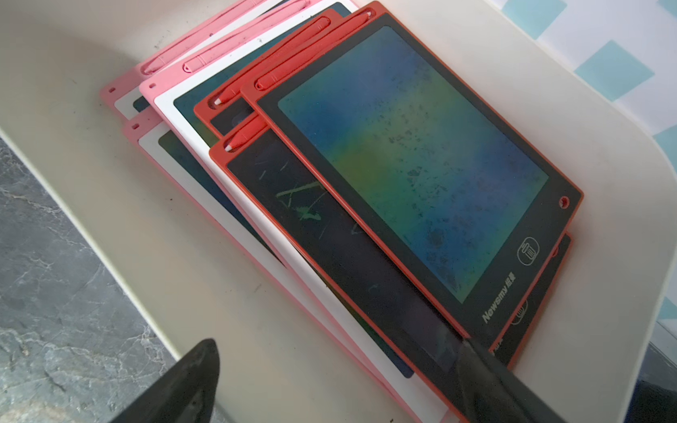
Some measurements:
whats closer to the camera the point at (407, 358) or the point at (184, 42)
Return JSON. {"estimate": "point at (407, 358)"}
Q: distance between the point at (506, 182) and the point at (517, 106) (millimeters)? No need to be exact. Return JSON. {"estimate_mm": 65}
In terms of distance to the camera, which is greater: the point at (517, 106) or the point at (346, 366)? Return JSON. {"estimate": "point at (517, 106)"}
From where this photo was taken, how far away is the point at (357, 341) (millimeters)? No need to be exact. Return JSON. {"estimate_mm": 172}
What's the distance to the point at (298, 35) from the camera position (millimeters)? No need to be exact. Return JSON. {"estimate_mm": 206}
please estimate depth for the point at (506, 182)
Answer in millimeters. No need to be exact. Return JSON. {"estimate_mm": 189}
